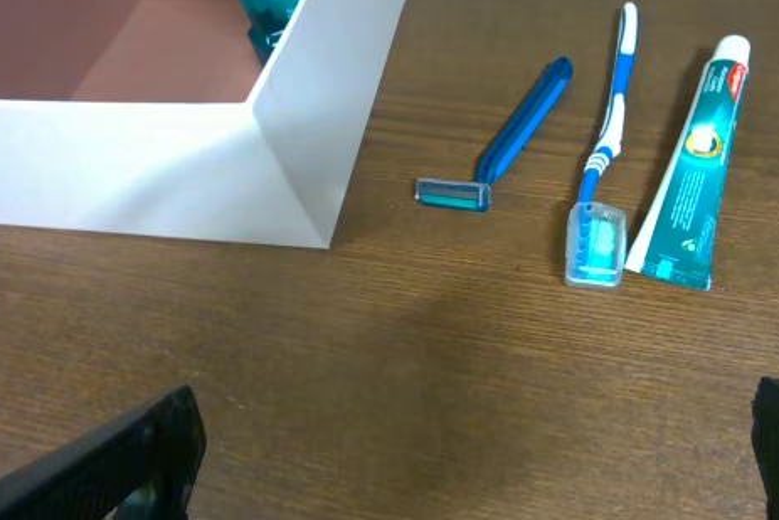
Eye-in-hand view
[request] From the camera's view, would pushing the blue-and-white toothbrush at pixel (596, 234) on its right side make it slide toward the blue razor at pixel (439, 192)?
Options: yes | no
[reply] yes
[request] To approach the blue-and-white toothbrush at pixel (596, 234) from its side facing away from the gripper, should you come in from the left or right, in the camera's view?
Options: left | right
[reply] right
